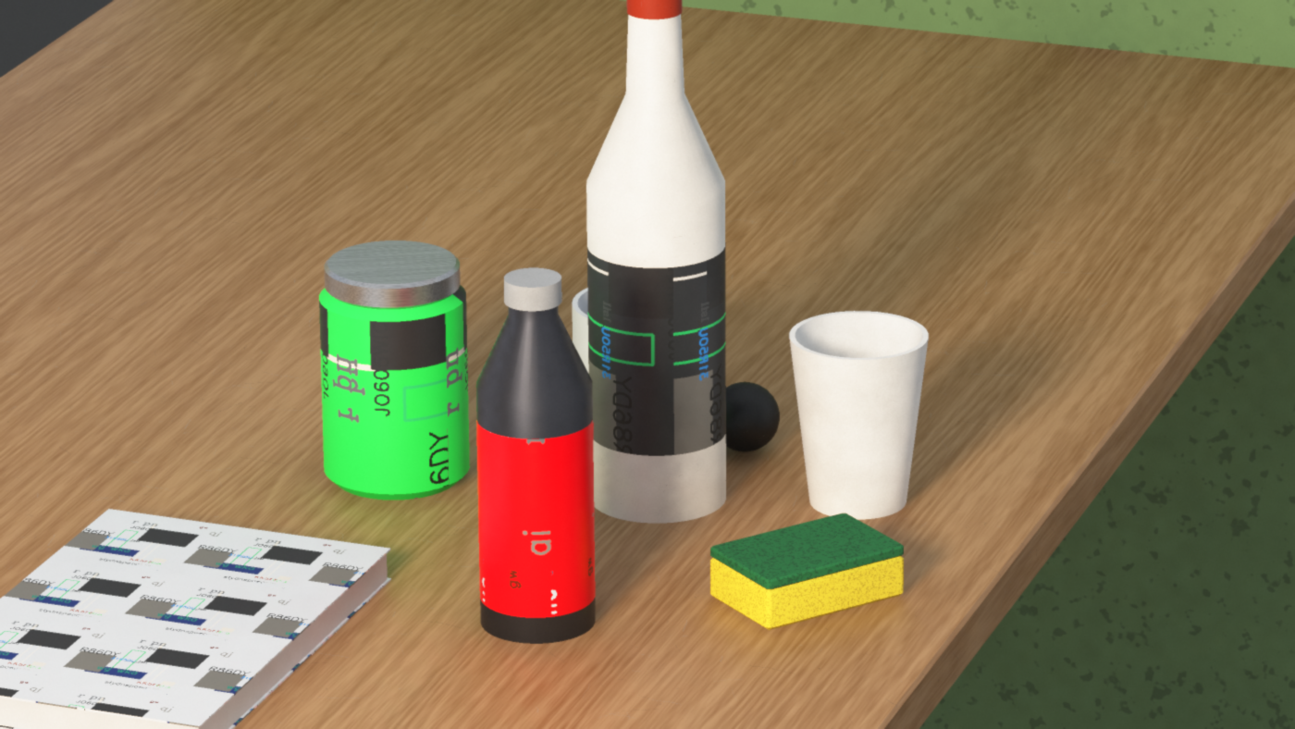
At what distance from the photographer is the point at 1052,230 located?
12.264 ft

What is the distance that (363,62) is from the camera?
13.349ft

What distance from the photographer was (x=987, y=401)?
346.4cm

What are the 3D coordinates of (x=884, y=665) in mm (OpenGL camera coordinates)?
(124, -157, -3109)

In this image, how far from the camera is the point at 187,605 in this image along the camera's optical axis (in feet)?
10.312

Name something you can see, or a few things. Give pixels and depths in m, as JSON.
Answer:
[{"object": "sponge", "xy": [807, 571], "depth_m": 3.153}, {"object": "bottle", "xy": [536, 472], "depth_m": 3.104}]

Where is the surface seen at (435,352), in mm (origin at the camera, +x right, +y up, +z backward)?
(-117, 7, -3298)

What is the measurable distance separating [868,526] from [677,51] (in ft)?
0.910

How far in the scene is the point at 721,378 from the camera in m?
3.289

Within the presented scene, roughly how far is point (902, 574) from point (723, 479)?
0.163 metres

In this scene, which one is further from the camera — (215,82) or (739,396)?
(215,82)

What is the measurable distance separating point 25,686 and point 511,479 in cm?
27.6

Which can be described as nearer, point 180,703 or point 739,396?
point 180,703

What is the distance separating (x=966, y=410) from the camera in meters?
3.450

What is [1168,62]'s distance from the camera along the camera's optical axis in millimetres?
4055

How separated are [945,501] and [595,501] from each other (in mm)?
195

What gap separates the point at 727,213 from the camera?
377.4 cm

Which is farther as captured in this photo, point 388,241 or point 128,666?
point 388,241
